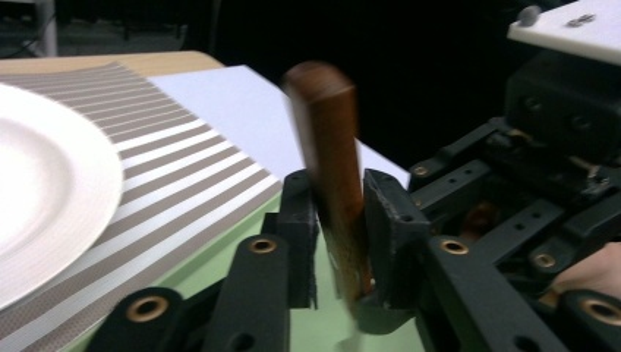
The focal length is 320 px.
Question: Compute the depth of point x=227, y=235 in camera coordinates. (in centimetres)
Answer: Maybe 25.1 centimetres.

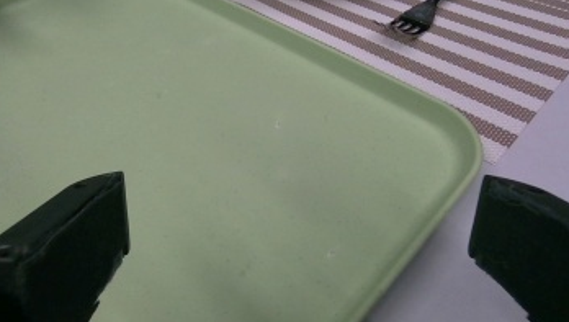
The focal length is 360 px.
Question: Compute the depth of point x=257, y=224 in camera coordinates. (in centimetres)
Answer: Maybe 15.8 centimetres.

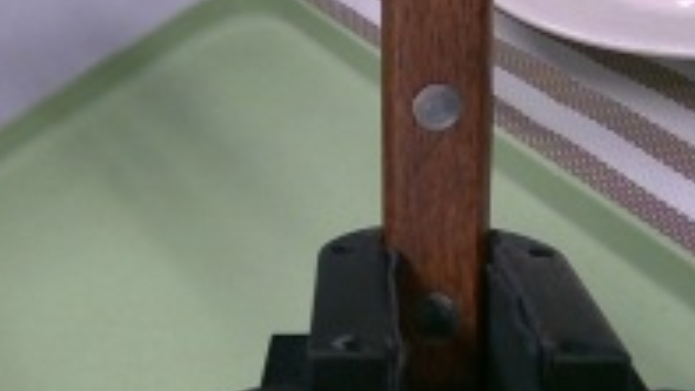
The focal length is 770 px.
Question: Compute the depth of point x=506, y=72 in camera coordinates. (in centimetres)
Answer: Maybe 27.8 centimetres.

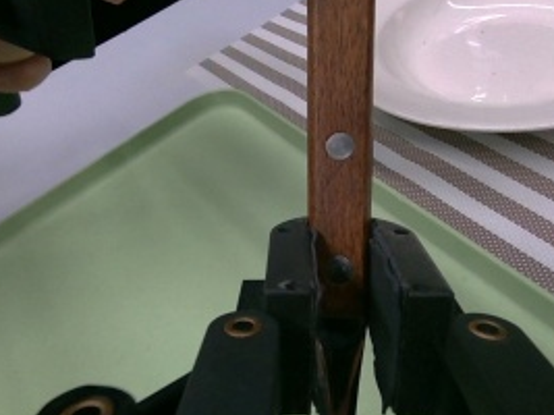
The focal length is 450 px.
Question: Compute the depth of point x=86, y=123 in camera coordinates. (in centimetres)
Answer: Maybe 39.1 centimetres.

